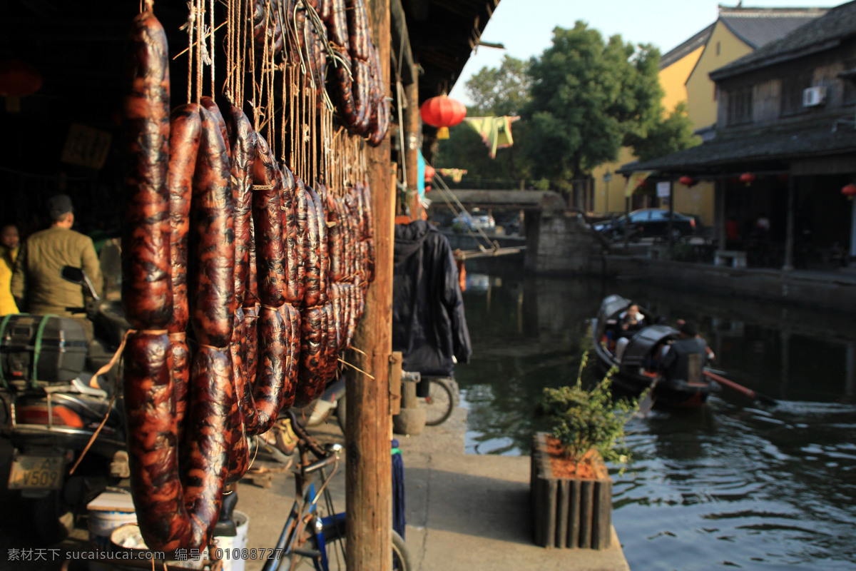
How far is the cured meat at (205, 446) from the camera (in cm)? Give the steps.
Edge pixels: (215, 347), (198, 547)
Real size ≈ 34.8 cm
Apparent size = √((215 − 198)² + (547 − 347)²) = 201 px
Focal length ≈ 690 px
Distance from the camera = focal length × real size / apparent size = 690 × 34.8 / 201 = 119.5 cm
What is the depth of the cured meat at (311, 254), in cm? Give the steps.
Edge pixels: (307, 188), (307, 306)
Real size ≈ 33.1 cm
Apparent size = 306 − 188 = 118 px
Distance from the camera = focal length × real size / apparent size = 690 × 33.1 / 118 = 193.6 cm
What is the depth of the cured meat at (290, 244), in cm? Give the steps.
Edge pixels: (287, 167), (293, 305)
Real size ≈ 34.1 cm
Apparent size = √((293 − 287)² + (305 − 167)²) = 138 px
Distance from the camera = focal length × real size / apparent size = 690 × 34.1 / 138 = 170.5 cm
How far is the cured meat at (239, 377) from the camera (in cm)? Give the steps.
Edge pixels: (240, 307), (237, 480)
Real size ≈ 33.3 cm
Apparent size = √((240 − 237)² + (480 − 307)²) = 173 px
Distance from the camera = focal length × real size / apparent size = 690 × 33.3 / 173 = 132.8 cm
